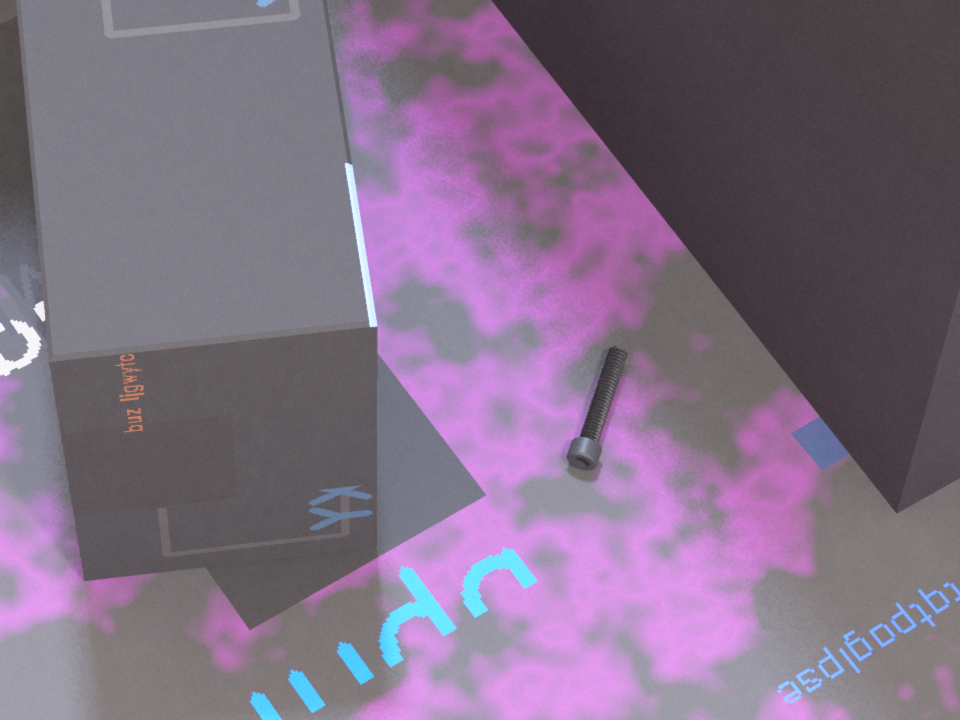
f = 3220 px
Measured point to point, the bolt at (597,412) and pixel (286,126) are 10 centimeters apart.
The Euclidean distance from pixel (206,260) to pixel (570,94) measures 14 centimeters.
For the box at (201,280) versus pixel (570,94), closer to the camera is the box at (201,280).
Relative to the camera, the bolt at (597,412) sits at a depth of 63 centimeters.
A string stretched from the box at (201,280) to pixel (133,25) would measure 6 centimeters.
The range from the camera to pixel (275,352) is 55 centimeters.
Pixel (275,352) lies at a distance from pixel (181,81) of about 6 centimeters.
